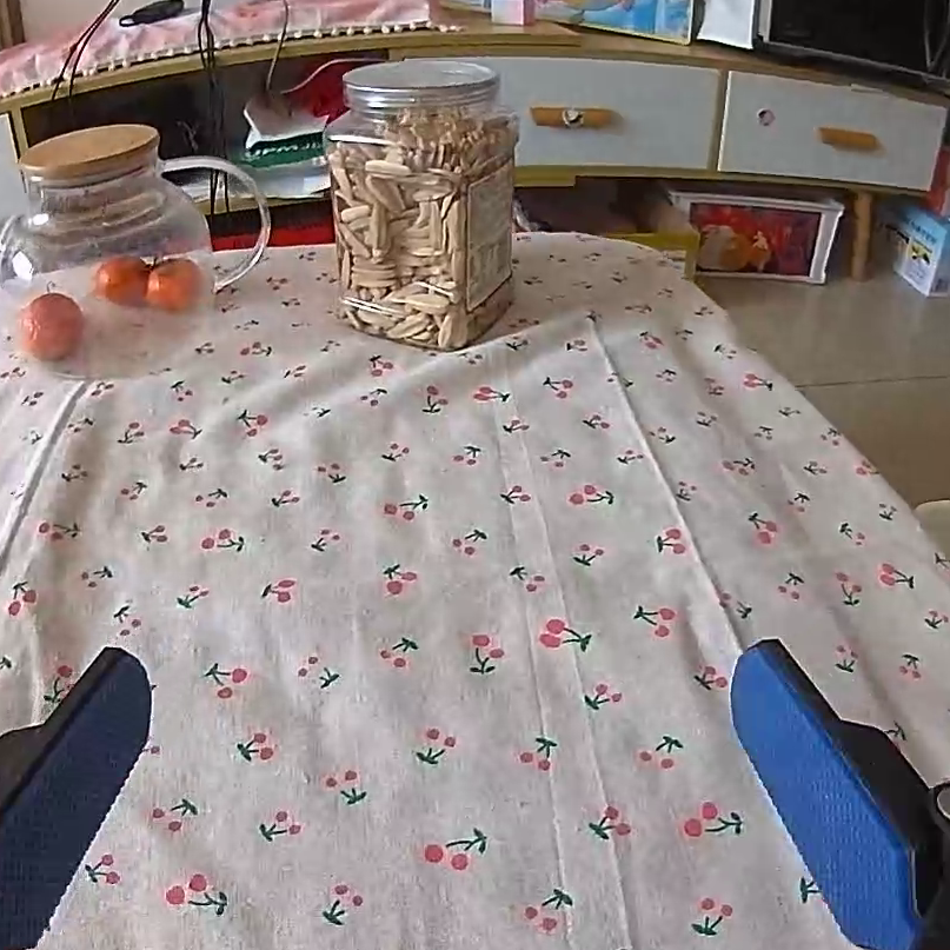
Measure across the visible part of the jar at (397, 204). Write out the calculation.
Actual size ≈ 10.2 cm
Edge pixels: (332, 203), (514, 208)
Size in the image = √((514 − 332)² + (208 − 203)²) = 182 px
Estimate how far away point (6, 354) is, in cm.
41.6
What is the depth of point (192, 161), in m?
0.381
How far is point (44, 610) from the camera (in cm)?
26.0
